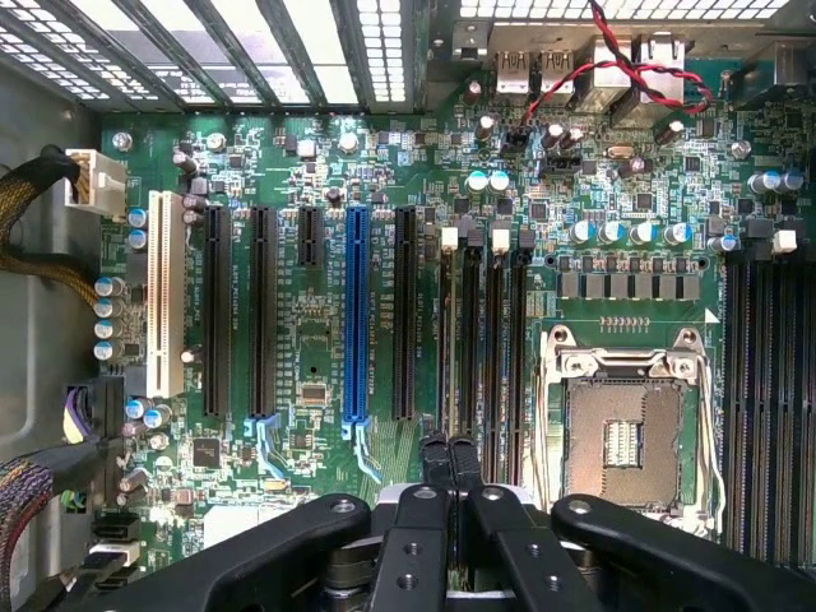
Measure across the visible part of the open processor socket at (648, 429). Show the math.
Physical size ≈ 7.7 cm
Opposite edges: (535, 427), (713, 431)
Size in the image = √((713 - 535)² + (431 - 427)²) = 178 px
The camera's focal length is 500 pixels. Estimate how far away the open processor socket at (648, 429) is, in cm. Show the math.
Distance from the camera = focal length · physical size / size in the image = 500 · 7.7 / 178 = 21.6 cm
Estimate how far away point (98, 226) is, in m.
0.220
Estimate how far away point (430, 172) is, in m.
0.219
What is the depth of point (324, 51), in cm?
16.9
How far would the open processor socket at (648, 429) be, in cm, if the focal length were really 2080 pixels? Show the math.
Distance from the camera = focal length · physical size / size in the image = 2080 · 7.7 / 178 = 90.0 cm
